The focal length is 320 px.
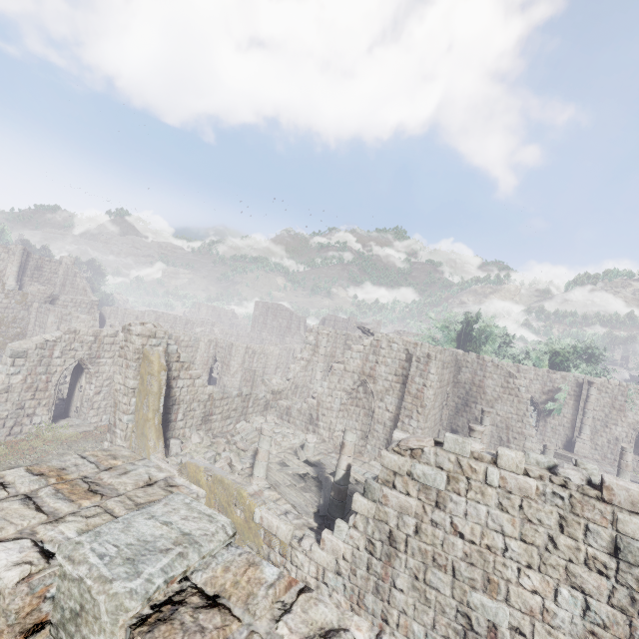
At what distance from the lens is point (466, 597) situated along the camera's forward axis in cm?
654

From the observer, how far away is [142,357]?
1338cm

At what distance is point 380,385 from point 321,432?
4791 mm

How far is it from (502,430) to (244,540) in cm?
2074

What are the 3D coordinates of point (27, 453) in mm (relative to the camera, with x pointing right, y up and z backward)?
(-14768, -6791, -16156)

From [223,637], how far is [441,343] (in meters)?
39.2

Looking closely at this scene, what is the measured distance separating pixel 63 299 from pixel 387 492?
41129 mm

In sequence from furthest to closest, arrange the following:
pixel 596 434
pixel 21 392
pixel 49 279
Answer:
1. pixel 49 279
2. pixel 596 434
3. pixel 21 392

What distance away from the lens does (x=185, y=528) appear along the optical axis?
2.13m

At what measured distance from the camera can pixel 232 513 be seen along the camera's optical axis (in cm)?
987

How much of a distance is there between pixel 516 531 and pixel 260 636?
6.78 m

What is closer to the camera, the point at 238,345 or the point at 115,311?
the point at 238,345

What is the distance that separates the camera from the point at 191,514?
2.28m

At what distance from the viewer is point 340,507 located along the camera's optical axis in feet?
36.3

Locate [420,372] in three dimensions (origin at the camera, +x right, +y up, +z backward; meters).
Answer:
(5.30, -2.80, -16.72)

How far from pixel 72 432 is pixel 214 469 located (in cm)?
1360

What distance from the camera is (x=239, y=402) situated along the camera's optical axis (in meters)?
19.0

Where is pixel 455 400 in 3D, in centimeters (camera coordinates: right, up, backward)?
(1052, -628, -2467)

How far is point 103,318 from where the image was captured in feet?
155

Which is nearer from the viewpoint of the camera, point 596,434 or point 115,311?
point 596,434

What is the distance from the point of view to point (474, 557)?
21.5 ft

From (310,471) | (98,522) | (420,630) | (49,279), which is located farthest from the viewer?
(49,279)

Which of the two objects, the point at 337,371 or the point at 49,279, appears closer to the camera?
the point at 337,371
